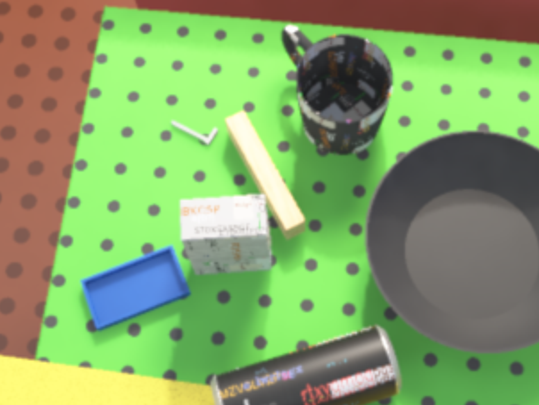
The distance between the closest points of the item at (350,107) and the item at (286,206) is 4 centimeters.
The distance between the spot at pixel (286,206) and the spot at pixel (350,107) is 11 centimeters.
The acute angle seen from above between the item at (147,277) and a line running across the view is 22°.
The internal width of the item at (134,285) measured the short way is 4 centimeters.
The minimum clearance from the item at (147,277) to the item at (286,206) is 8 centimeters.
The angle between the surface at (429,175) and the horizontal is 46°.
